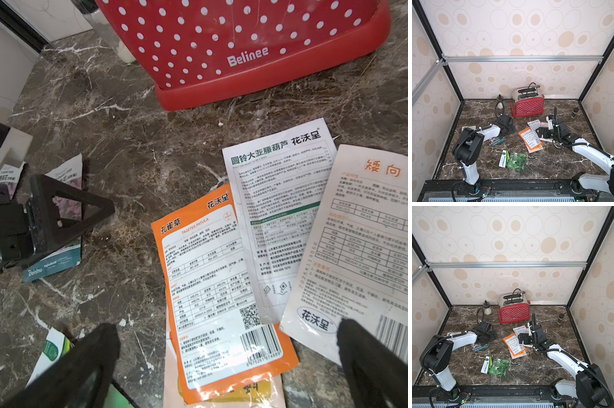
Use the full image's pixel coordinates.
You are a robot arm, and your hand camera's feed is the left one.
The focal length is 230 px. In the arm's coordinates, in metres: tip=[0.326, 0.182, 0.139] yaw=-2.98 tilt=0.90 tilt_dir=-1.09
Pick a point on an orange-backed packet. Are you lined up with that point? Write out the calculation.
Orange-backed packet: pixel (219, 282)
Where the gripper would land if it went straight down: (279, 315)
Offset right in the picture ≈ -0.053 m
Offset up in the picture ≈ 0.027 m
Picture right, in the arm's axes = (cos(yaw), sin(yaw)) = (cos(-2.98), sin(-2.98)) = (-0.987, -0.161)
Picture up, in the arm's axes = (-sin(yaw), cos(yaw)) = (0.161, -0.987)
Move = offset right × picture right + offset up × picture up = -0.053 × (-0.987, -0.161) + 0.027 × (0.161, -0.987) = (0.057, -0.018) m
New position = tip + move = (0.326, 0.182) + (0.057, -0.018) = (0.383, 0.164) m
Distance to move = √(0.057² + (-0.018)²) = 0.060 m
Lined up (within 0.02 m)? 0.060 ≥ 0.02, so no
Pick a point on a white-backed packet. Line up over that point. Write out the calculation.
White-backed packet: pixel (279, 219)
Where the gripper would land if it went straight down: (279, 315)
Offset right in the picture ≈ 0.007 m
Offset up in the picture ≈ 0.081 m
Picture right, in the arm's axes = (cos(yaw), sin(yaw)) = (cos(-2.98), sin(-2.98)) = (-0.987, -0.161)
Picture up, in the arm's axes = (-sin(yaw), cos(yaw)) = (0.161, -0.987)
Move = offset right × picture right + offset up × picture up = 0.007 × (-0.987, -0.161) + 0.081 × (0.161, -0.987) = (0.006, -0.081) m
New position = tip + move = (0.326, 0.182) + (0.006, -0.081) = (0.332, 0.101) m
Distance to move = √(0.006² + (-0.081)²) = 0.081 m
Already lined up (within 0.02 m)? 0.081 ≥ 0.02, so no
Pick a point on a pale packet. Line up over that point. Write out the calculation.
Pale packet: pixel (389, 247)
Where the gripper would land if it went straight down: (279, 315)
Offset right in the picture ≈ 0.092 m
Offset up in the picture ≈ 0.049 m
Picture right, in the arm's axes = (cos(yaw), sin(yaw)) = (cos(-2.98), sin(-2.98)) = (-0.987, -0.161)
Picture up, in the arm's axes = (-sin(yaw), cos(yaw)) = (0.161, -0.987)
Move = offset right × picture right + offset up × picture up = 0.092 × (-0.987, -0.161) + 0.049 × (0.161, -0.987) = (-0.083, -0.063) m
New position = tip + move = (0.326, 0.182) + (-0.083, -0.063) = (0.243, 0.119) m
Distance to move = √((-0.083)² + (-0.063)²) = 0.104 m
Already lined up (within 0.02 m)? 0.104 ≥ 0.02, so no
